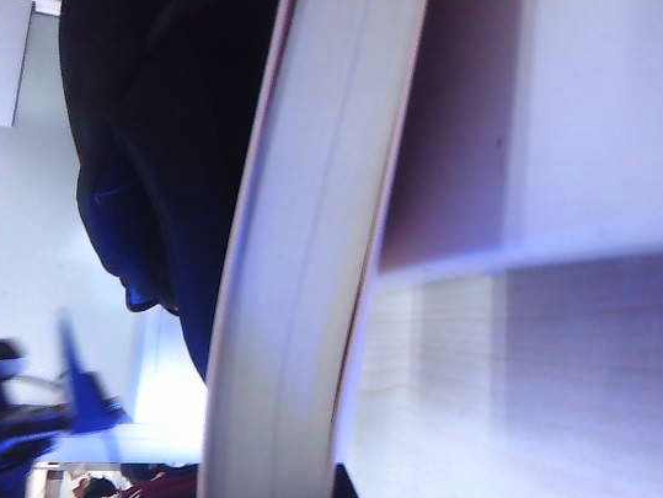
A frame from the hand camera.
Which is the far one, the point at <340, 122> or the point at <212, 183>? Answer: the point at <212, 183>
Which has more distance from the camera: the point at <583, 455> or the point at <218, 121>? Answer: the point at <218, 121>
Say the depth of the point at <570, 333>. Use m. Answer: 0.178m
Which is nearer to us in this shot, the point at <508, 494> or the point at <156, 186>? Answer: the point at <508, 494>
dist the point at <212, 183> to the point at <218, 121> in m? Answer: 0.034m
What is the direct line distance between the point at <570, 333> and the point at <156, 186> in m? Answer: 0.199m
